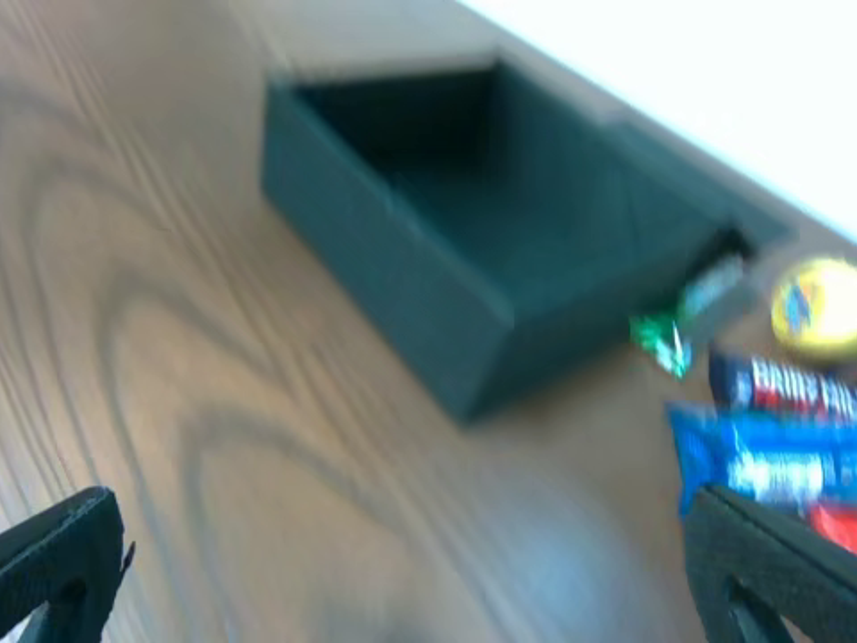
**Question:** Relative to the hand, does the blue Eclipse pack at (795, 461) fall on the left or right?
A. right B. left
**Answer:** A

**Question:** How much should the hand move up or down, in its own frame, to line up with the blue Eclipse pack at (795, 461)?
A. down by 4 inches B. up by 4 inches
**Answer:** A

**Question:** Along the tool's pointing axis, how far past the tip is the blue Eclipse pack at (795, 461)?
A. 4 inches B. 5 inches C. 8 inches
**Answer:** B

